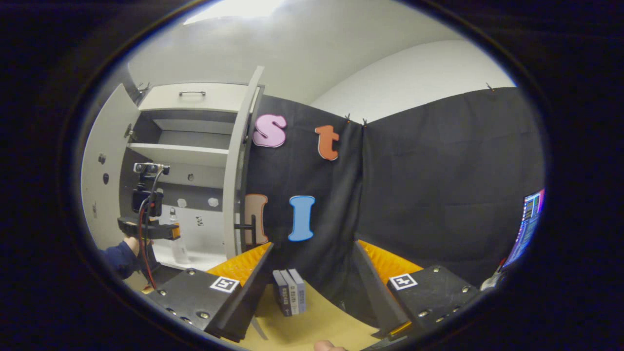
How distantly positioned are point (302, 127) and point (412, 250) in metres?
1.044

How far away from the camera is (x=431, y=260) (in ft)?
1.659

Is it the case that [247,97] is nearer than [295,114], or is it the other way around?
[247,97]

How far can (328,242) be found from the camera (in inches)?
35.50

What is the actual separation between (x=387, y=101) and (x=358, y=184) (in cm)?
88.1

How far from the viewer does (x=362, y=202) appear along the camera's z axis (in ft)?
3.201

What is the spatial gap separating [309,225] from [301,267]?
32.3cm

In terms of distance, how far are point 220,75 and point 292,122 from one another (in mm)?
1630

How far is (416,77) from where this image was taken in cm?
82.6

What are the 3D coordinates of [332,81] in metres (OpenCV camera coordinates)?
(0.266, -1.494, 1.720)

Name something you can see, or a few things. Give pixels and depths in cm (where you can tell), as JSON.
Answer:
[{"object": "handle", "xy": [246, 226]}, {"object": "bottle", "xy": [179, 246]}, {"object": "screen", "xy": [526, 226]}, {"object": "cabinet", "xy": [185, 161], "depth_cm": 49.5}, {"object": "wooden table", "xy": [312, 321]}]

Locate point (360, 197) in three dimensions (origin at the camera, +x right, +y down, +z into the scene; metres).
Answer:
(0.323, 0.142, 0.993)

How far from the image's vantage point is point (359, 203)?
98.9 centimetres

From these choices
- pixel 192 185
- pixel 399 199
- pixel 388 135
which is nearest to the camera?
pixel 192 185

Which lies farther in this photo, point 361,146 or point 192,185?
point 361,146

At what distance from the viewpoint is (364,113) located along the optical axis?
127.4 cm

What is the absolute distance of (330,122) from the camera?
103.4 centimetres

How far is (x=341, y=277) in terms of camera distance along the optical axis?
0.940 m
